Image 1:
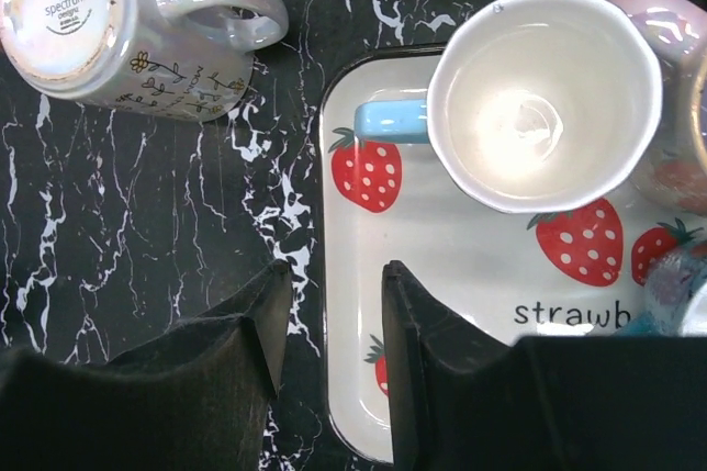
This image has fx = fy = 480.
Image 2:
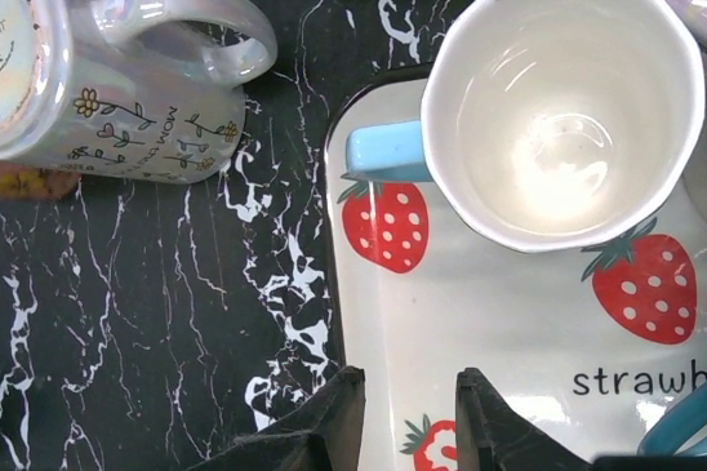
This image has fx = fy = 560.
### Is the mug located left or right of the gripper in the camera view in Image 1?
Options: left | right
left

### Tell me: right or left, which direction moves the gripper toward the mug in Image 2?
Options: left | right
right

